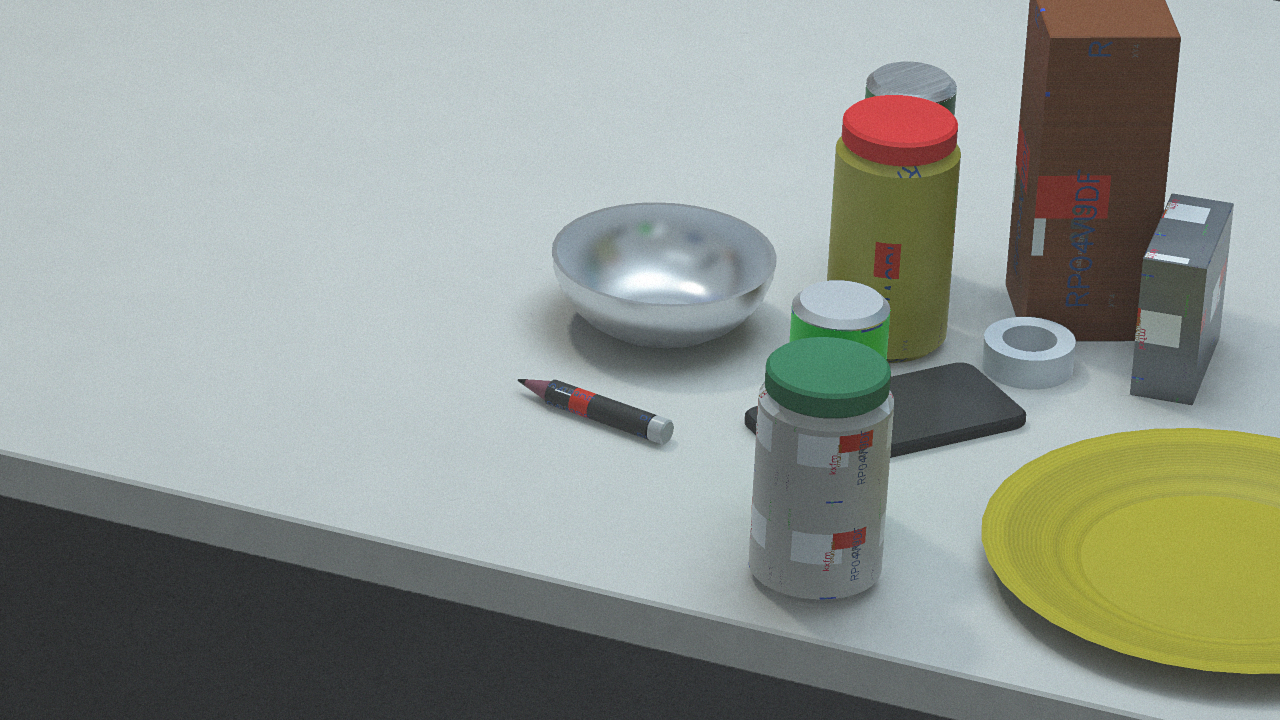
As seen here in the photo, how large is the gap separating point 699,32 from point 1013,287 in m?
0.407

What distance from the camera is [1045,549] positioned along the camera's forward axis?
9.629 feet

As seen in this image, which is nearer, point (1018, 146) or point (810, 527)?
point (810, 527)

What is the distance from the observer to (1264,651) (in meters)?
2.849

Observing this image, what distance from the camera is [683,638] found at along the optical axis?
2891mm

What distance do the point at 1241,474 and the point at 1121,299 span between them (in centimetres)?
17.8

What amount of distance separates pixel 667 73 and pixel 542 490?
54.4 cm

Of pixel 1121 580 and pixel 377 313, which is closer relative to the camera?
pixel 1121 580

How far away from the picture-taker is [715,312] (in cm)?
309.6

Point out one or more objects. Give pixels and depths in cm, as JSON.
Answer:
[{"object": "marker", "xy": [602, 409], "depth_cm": 304.7}, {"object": "jar", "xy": [898, 214], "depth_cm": 308.1}]

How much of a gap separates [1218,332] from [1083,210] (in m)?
0.117

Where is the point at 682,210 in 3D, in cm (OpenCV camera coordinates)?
(2.5, -8.8, 319.7)

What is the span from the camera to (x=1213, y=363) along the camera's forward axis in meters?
3.151

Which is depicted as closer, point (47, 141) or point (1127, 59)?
point (1127, 59)

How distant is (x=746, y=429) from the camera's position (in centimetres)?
305.8

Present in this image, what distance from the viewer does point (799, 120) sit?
3.410 meters

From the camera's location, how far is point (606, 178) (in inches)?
131.00

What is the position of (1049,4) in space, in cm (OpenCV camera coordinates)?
(23.5, -20.4, 310.7)
